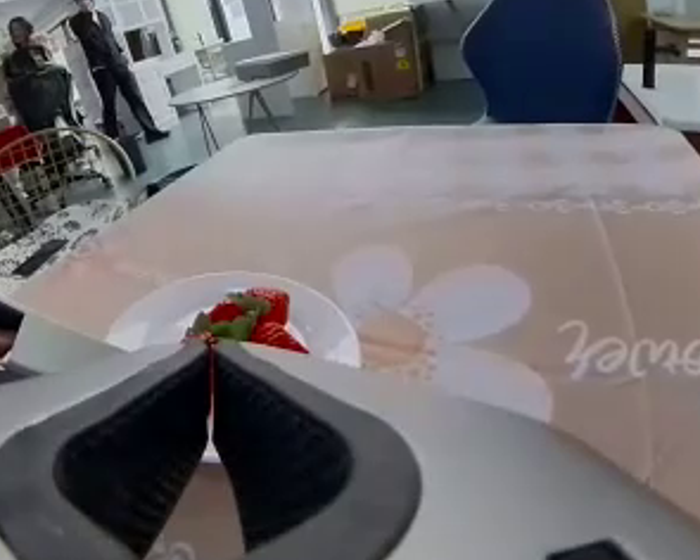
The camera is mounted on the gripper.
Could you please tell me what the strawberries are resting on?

The strawberries are on a white plate.

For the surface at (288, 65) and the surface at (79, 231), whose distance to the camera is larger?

the surface at (288, 65)

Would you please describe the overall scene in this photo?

A gripper with dark, ridged fingers is in front of a plate of strawberries on a table covered with a flower-patterned cloth. Behind the table is an indoor room with a chair, a cardboard box and a small round table. Two people, or human-like figures, can be seen in the upper left.

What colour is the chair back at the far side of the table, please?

Dark blue.

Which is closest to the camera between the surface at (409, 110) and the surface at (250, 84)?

the surface at (250, 84)

